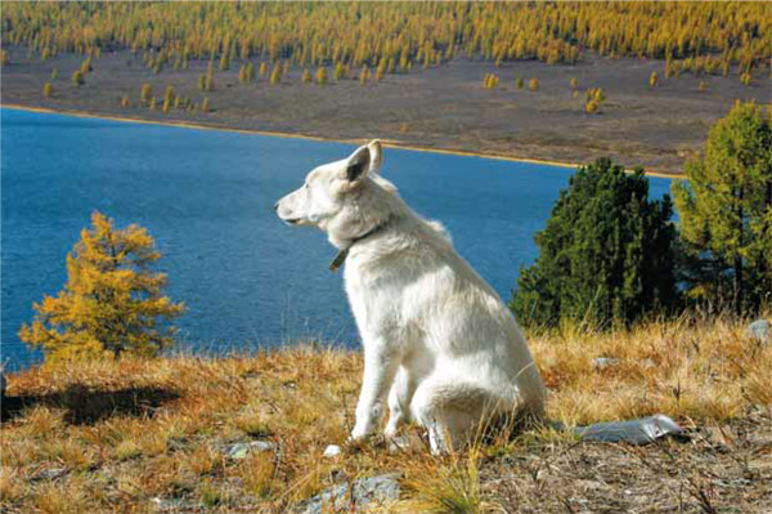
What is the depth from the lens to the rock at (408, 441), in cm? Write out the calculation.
Edges: (388, 446), (423, 440)
Physical span across the view ~ 20.4 cm
Span in pixels = sqrt((423 - 388)**2 + (446 - 440)**2) = 36 px
Focal length ~ 860 px
Distance from the camera = focal length * physical span / span in pixels = 860 * 20.4 / 36 = 487.3 cm
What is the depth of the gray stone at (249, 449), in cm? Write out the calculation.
Edges: (223, 452), (273, 445)
Physical span across the view ~ 33.9 cm
Span in pixels = sqrt((273 - 223)**2 + (452 - 445)**2) = 50 px
Distance from the camera = focal length * physical span / span in pixels = 860 * 33.9 / 50 = 583.1 cm
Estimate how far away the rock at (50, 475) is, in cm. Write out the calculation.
Edges: (32, 477), (67, 471)
Physical span across the view ~ 24.2 cm
Span in pixels = sqrt((67 - 32)**2 + (477 - 471)**2) = 36 px
Distance from the camera = focal length * physical span / span in pixels = 860 * 24.2 / 36 = 578.1 cm
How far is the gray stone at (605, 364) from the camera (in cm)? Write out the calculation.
Edges: (593, 365), (617, 358)
Physical span across the view ~ 22.6 cm
Span in pixels = sqrt((617 - 593)**2 + (365 - 358)**2) = 25 px
Distance from the camera = focal length * physical span / span in pixels = 860 * 22.6 / 25 = 777.4 cm
